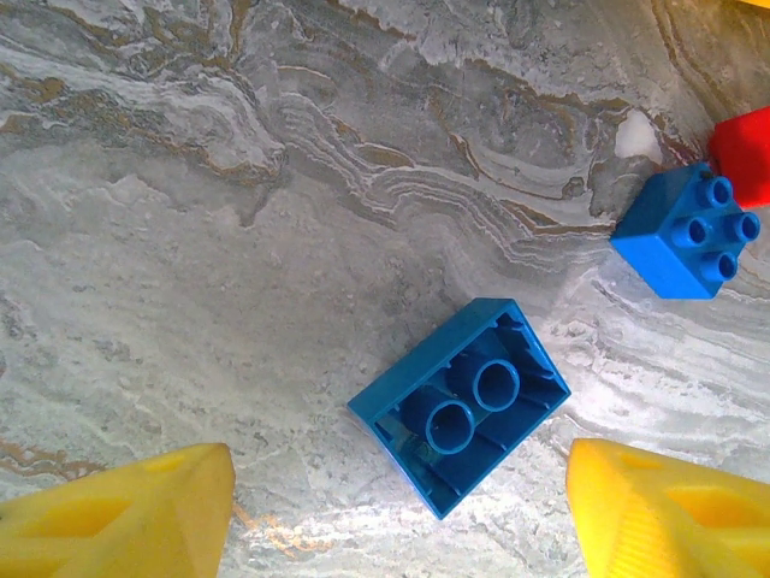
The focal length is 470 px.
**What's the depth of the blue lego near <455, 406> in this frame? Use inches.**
4.7

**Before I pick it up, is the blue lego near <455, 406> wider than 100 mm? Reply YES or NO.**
NO

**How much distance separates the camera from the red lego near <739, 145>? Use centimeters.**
16.2

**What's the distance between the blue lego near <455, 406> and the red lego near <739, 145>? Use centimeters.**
13.8

